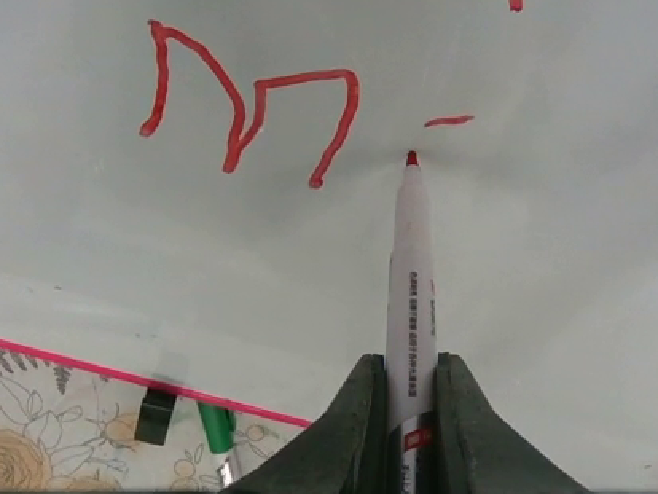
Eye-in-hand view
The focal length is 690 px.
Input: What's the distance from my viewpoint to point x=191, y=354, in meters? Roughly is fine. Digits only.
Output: 0.28
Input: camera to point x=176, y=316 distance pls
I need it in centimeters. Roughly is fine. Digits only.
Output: 26
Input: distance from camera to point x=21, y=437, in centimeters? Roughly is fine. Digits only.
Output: 32
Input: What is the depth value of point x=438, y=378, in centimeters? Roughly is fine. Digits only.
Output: 12
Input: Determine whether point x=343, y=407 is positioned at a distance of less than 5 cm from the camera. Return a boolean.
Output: false
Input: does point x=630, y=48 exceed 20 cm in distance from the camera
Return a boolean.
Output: false
